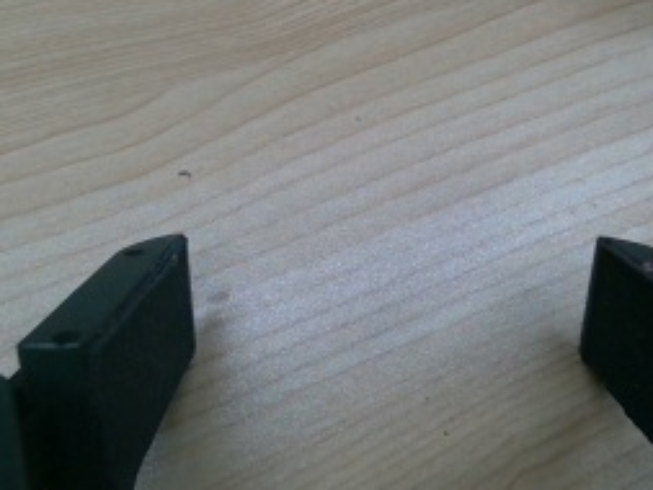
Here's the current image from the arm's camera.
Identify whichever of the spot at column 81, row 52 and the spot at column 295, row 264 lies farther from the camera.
spot at column 81, row 52
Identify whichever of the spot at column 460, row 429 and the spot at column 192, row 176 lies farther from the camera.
spot at column 192, row 176
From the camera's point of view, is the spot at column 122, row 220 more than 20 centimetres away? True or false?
False.
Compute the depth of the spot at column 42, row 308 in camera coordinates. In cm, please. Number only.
11.3
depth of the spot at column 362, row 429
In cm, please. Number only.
10.2
